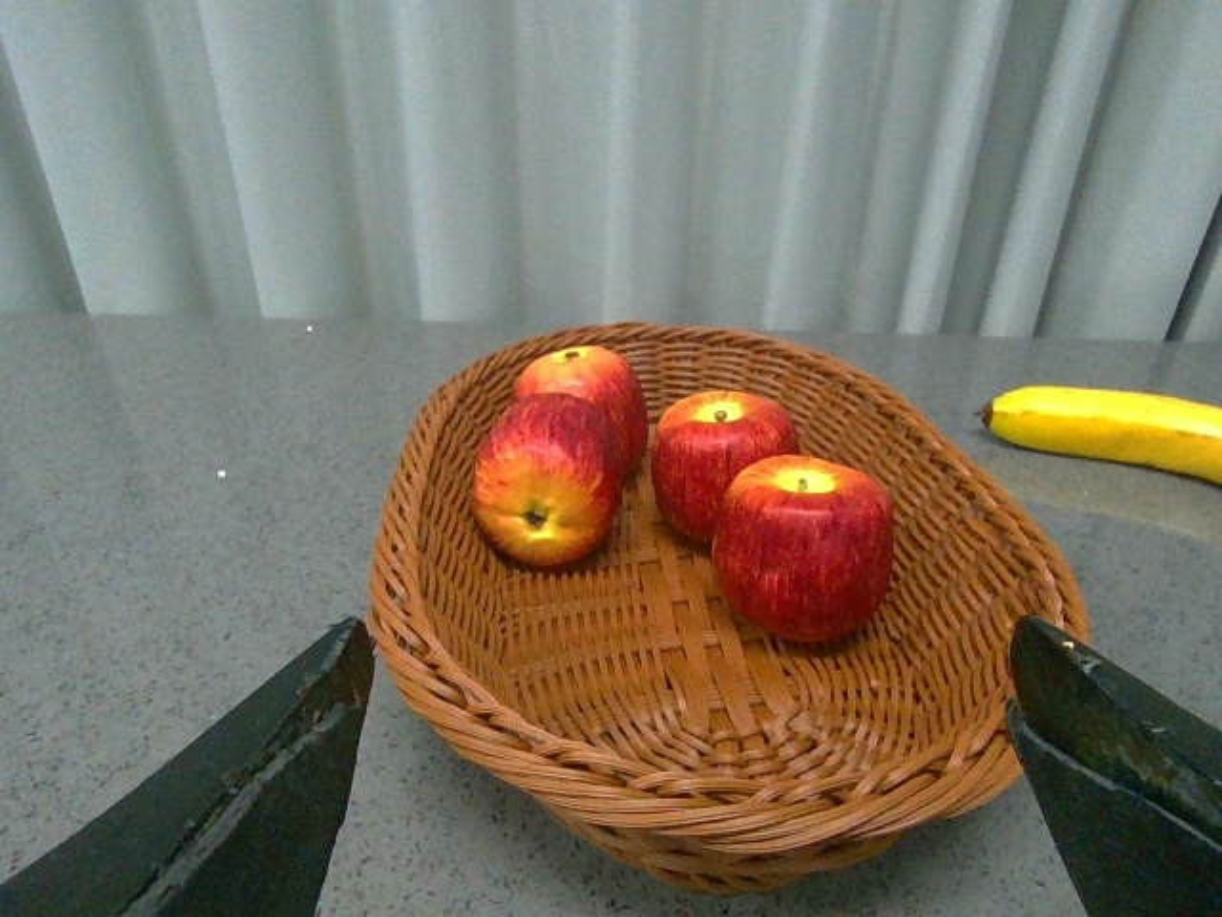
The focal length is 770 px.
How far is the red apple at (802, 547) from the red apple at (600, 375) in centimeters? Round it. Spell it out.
Fifteen centimetres
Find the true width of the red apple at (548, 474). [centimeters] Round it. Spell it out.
Six centimetres
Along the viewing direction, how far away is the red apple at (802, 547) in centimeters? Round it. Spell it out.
Twenty-seven centimetres
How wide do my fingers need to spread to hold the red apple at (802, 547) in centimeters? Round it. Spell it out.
Seven centimetres
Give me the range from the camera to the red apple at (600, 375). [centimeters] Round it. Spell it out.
Thirty-seven centimetres
